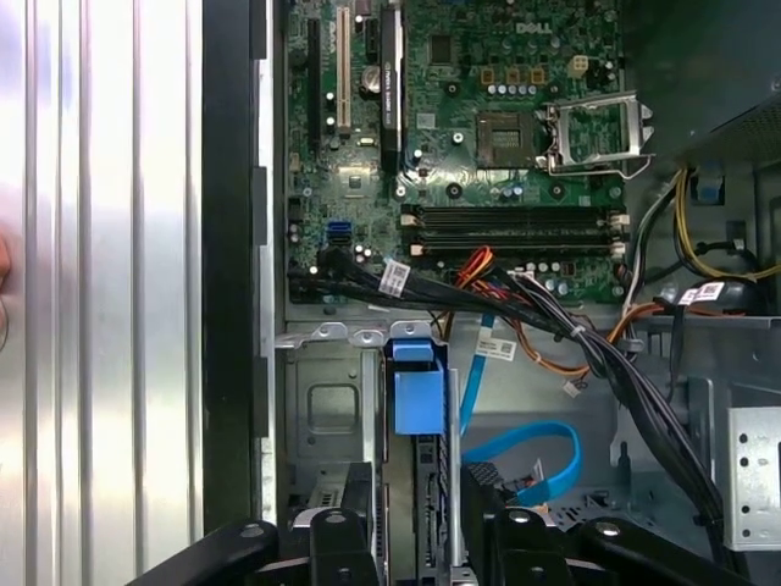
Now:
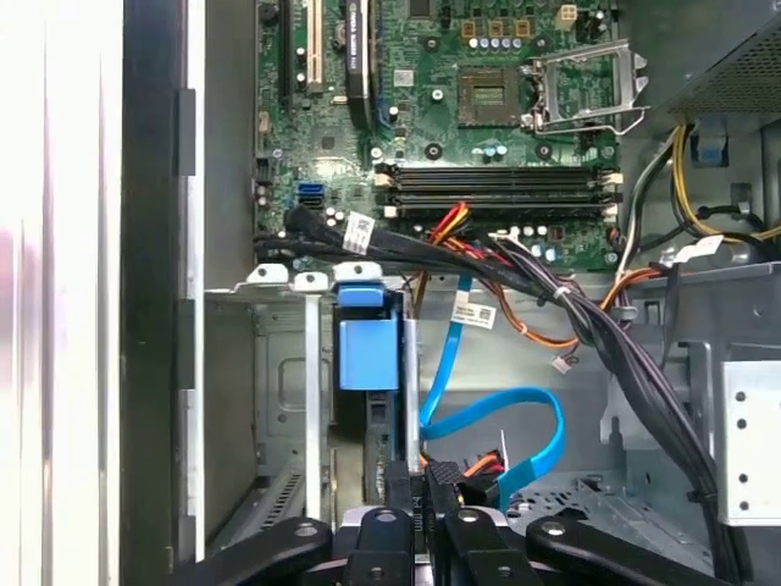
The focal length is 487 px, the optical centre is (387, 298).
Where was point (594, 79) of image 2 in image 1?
[603, 124]
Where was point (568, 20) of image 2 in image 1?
[579, 69]
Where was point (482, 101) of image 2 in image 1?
[500, 144]
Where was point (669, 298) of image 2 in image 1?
[674, 336]
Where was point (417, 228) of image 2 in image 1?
[440, 265]
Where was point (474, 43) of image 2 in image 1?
[492, 89]
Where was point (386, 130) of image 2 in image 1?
[410, 171]
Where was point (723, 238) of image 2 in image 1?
[723, 284]
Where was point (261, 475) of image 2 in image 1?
[293, 494]
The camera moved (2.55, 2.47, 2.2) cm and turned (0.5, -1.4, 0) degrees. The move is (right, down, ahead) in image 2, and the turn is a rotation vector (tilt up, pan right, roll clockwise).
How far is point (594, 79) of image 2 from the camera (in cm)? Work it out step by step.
Same point in image 1: (603, 124)
Lens distortion: small
With the camera's turn undone = (603, 124) rotated by (-0.5, 1.4, 0) degrees = (617, 127)
Parallax in y = 127 - 79 = 48 px
Pixels from centre = 127 - 298 = -171 px
Depth = (focal length * move down - pixels from centre * move ahead) / parallax = (487 * 2.47 - (-171) * 2.2) / 48 = (1202.89 - (-376.2)) / 48 = 1579.09 / 48 = 32.9 cm
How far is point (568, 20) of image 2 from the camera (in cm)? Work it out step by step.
Same point in image 1: (579, 69)
Lens distortion: small
With the camera's turn undone = (579, 69) rotated by (-0.5, 1.4, 0) degrees = (592, 72)
Parallax in y = 72 - 20 = 52 px
Pixels from centre = 72 - 298 = -226 px
Depth = (focal length * move down - pixels from centre * move ahead) / parallax = (487 * 2.47 - (-226) * 2.2) / 52 = (1202.89 - (-497.2)) / 52 = 1700.09 / 52 = 32.7 cm
